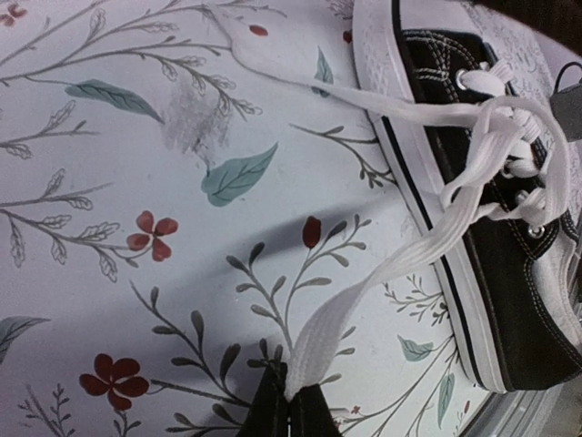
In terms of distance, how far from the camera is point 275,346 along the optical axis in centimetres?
9.7

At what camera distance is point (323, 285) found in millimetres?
109

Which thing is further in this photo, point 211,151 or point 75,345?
point 211,151

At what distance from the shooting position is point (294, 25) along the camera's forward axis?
0.12m

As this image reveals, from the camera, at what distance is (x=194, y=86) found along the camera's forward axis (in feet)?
0.32

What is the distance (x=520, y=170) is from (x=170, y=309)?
157 mm

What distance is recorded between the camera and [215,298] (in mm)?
91

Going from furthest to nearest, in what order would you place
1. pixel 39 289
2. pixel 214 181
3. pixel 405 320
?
pixel 405 320 > pixel 214 181 > pixel 39 289

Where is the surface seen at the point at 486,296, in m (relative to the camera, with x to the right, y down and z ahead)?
(0.090, 0.038, 0.119)

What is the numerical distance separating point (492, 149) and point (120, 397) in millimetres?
148

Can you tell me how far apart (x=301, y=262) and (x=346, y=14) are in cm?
13.0

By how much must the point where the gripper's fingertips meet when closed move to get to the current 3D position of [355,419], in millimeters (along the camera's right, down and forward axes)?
(27, 33, 14)

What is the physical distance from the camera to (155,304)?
8.2 centimetres

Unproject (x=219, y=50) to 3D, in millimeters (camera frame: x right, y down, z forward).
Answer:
(-26, -61, 103)

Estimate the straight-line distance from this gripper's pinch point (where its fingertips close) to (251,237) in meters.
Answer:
0.05

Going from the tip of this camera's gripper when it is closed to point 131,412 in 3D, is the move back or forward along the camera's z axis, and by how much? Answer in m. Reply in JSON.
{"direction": "back", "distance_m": 0.021}

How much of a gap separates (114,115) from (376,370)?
13.7cm

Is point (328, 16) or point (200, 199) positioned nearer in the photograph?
point (200, 199)

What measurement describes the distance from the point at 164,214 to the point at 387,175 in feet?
0.31

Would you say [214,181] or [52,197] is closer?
[52,197]

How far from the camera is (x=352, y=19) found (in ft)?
0.46

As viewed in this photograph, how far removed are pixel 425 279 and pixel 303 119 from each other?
0.09 meters

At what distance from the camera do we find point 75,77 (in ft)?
0.26

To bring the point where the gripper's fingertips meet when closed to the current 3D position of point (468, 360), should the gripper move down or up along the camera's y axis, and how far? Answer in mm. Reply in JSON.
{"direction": "down", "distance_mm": 27}

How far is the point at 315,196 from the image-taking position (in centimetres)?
11.3

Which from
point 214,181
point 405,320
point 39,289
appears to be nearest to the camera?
point 39,289

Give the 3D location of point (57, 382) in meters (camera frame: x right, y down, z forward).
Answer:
(-0.067, 0.049, 0.064)
